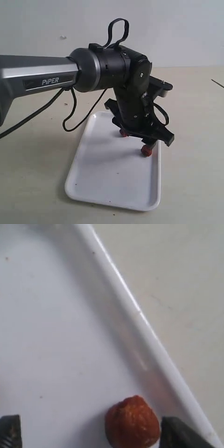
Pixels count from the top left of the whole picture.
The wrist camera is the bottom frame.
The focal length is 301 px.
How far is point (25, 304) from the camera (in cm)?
14.6
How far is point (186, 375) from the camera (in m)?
0.151
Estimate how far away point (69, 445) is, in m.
0.152
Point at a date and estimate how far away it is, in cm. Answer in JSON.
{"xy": [132, 425], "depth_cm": 12.9}
